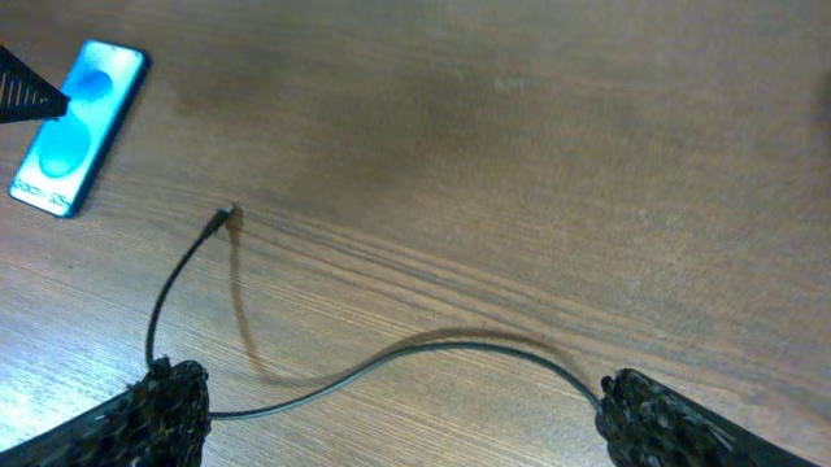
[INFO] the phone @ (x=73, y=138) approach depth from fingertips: 28.8 cm
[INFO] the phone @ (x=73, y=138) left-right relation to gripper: left
